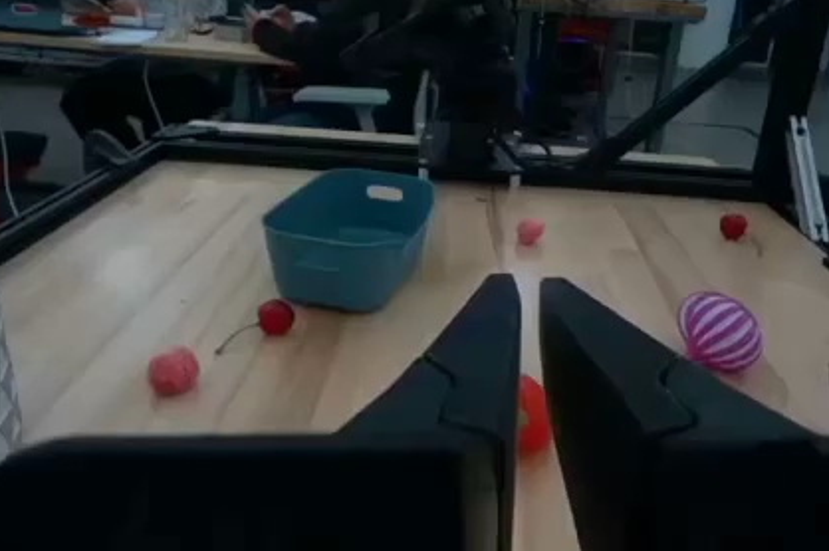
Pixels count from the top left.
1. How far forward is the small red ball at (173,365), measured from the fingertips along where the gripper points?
approximately 8.6 inches
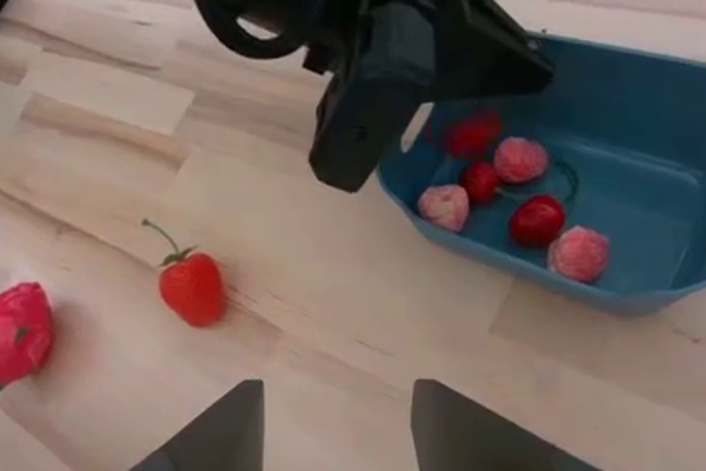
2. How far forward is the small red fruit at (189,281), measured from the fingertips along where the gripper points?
approximately 8.1 inches
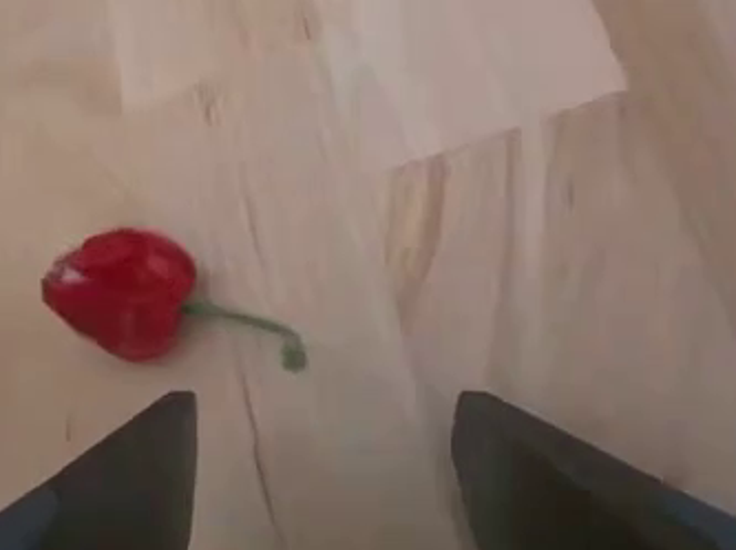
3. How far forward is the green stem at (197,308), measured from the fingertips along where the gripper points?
approximately 1.1 inches
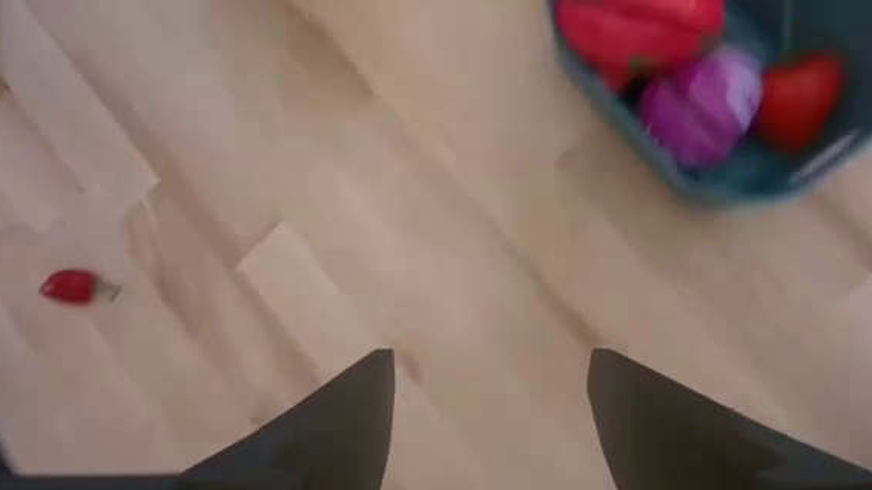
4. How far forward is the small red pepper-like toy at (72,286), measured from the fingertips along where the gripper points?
approximately 7.4 inches
